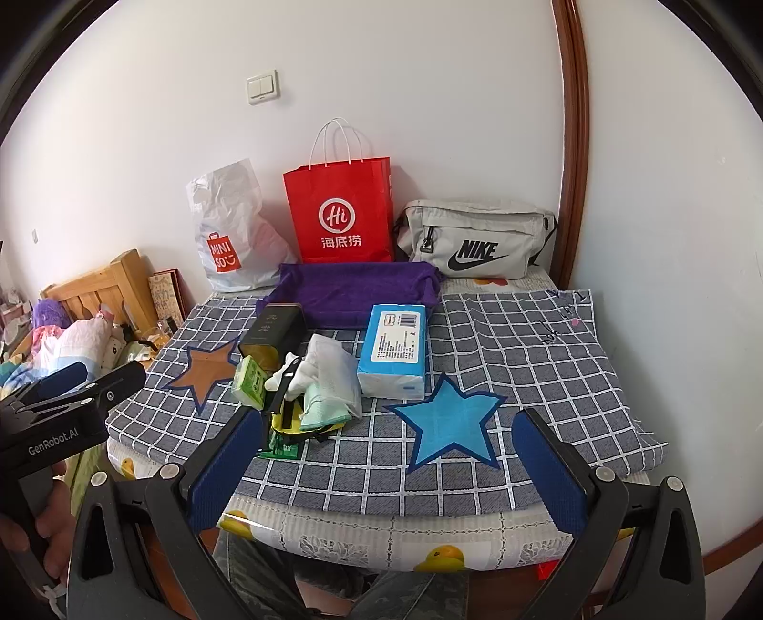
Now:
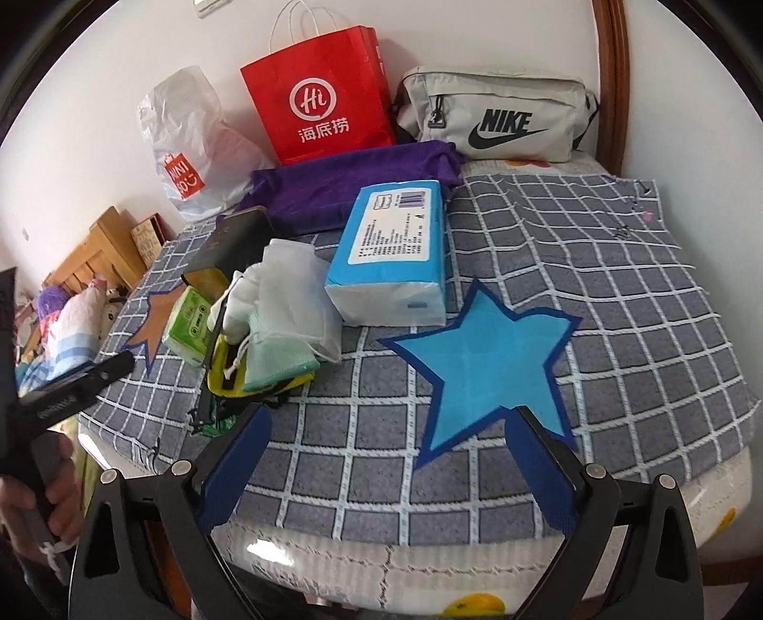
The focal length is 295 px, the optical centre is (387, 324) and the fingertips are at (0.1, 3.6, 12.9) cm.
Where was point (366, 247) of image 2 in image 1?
[381, 351]
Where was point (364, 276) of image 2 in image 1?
[380, 369]
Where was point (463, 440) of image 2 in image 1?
[433, 459]
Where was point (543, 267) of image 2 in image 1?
[486, 367]
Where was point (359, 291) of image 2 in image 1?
[377, 378]
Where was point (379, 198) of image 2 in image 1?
[387, 316]
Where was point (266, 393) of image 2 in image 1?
[315, 432]
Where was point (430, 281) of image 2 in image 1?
[418, 375]
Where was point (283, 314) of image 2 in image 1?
[331, 386]
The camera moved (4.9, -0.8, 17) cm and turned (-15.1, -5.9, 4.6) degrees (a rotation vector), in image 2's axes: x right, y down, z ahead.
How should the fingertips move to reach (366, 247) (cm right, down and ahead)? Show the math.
In image 1: (381, 351)
Lens distortion: small
With the camera's turn undone = (381, 351) rotated by (15.1, 5.9, -4.6) degrees = (411, 272)
Shift in x = 411 - 366 = 45 px
Pixels from centre = 411 - 387 = 24 px
Depth = (focal length × move right - pixels from centre × move ahead) / shift = (295 × 4.9 - 24 × 17) / 45 = (1445.5 - 408) / 45 = 1037.5 / 45 = 23.1 cm
Right of the camera ≈ -1.7 cm
Down from the camera ≈ -6.2 cm
From the fingertips = (right, down, depth) - fingertips = (-1.7, -6.2, 23.1) - (0.1, 3.6, 12.9) = (-1.8, -9.8, 10.2) cm
If I closed now, would that point be between the fingertips? no
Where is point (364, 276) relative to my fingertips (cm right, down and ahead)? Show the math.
In image 1: (380, 369)
Lens distortion: small
With the camera's turn undone = (380, 369) rotated by (15.1, 5.9, -4.6) degrees = (411, 290)
Shift in x = 411 - 364 = 47 px
Pixels from centre = 411 - 387 = 24 px
Depth = (focal length × move right - pixels from centre × move ahead) / shift = (295 × 4.9 - 24 × 17) / 47 = (1445.5 - 408) / 47 = 1037.5 / 47 = 22.1 cm
Right of the camera = (x - centre x) × depth / focal length = (364 - 387) × 22.1 / 295 = -1.7 cm
Down from the camera = (y - centre y) × depth / focal length = (276 - 324) × 22.1 / 295 = -3.6 cm
From the fingertips = (right, down, depth) - fingertips = (-1.7, -3.6, 22.1) - (0.1, 3.6, 12.9) = (-1.8, -7.2, 9.2) cm
If I closed now, would that point be between the fingertips? no
